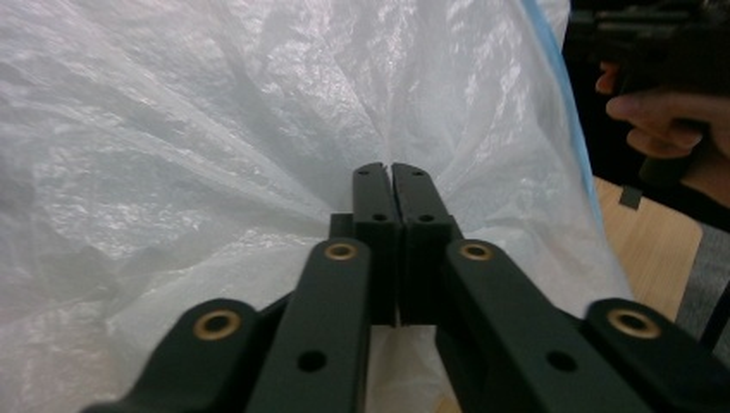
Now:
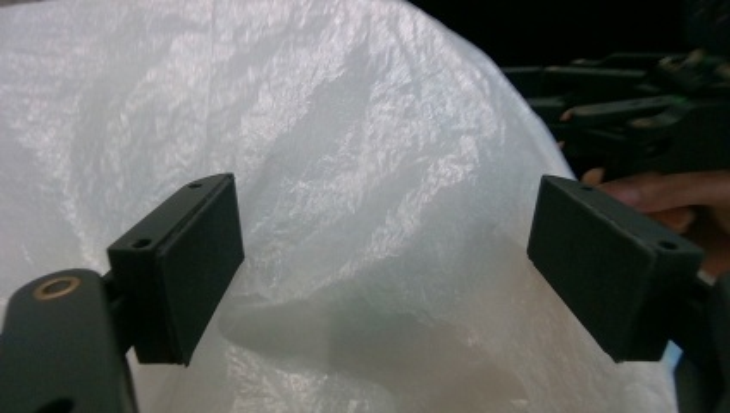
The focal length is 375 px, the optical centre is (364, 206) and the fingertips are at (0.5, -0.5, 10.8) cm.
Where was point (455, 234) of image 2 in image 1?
[529, 195]
